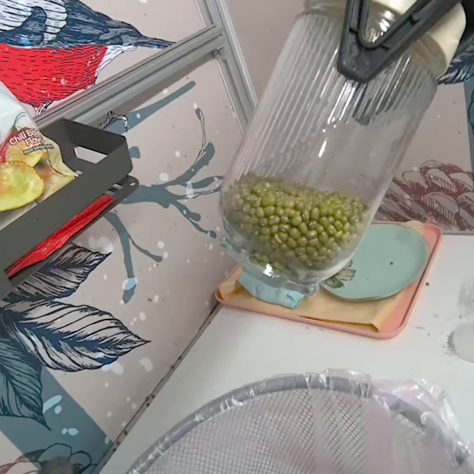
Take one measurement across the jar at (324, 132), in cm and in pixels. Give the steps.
True size ≈ 7.2 cm
Edges: (260, 101), (397, 167)
Size in the image = sqrt((397 - 260)^2 + (167 - 101)^2) = 152 px
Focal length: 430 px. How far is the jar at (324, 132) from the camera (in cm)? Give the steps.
Distance = focal length * true size / size in the image = 430 * 7.2 / 152 = 20.4 cm
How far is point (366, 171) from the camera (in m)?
0.20
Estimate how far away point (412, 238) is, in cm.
76.9
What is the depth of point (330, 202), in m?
0.20
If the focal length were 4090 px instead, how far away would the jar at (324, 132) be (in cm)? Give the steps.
Distance = focal length * true size / size in the image = 4090 * 7.2 / 152 = 193.7 cm
